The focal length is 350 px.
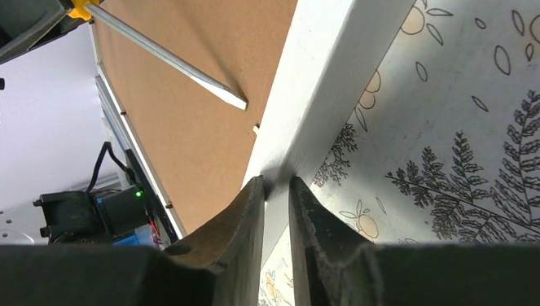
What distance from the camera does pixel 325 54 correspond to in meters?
0.093

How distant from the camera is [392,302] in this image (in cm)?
3.1

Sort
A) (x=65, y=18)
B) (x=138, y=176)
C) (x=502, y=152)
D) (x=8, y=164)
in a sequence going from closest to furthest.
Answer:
1. (x=502, y=152)
2. (x=65, y=18)
3. (x=138, y=176)
4. (x=8, y=164)

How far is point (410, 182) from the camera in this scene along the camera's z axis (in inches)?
4.55

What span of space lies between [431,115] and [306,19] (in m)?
0.045

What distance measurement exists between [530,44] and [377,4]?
35 mm

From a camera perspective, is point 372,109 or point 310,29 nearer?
point 310,29

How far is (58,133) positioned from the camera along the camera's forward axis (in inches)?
29.22

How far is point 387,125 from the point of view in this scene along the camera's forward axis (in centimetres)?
11.6

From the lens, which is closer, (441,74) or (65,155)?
(441,74)

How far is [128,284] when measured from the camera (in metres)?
0.033

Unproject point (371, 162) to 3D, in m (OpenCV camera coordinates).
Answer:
(0.037, 0.003, 0.127)

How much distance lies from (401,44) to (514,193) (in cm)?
5.0

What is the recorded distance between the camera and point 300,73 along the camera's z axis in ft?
0.336

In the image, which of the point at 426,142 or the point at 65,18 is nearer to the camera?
the point at 426,142

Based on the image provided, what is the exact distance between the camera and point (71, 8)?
6.14 inches

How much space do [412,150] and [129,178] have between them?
554mm

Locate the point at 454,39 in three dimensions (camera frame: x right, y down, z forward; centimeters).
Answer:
(4.7, -2.9, 8.8)

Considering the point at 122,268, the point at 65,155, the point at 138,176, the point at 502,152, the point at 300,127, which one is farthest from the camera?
the point at 65,155

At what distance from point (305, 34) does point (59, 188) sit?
89.4 centimetres

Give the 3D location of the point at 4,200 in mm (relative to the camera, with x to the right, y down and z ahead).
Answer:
(-568, 102, 765)

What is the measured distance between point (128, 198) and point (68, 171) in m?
0.381

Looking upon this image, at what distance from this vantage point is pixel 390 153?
0.118 metres
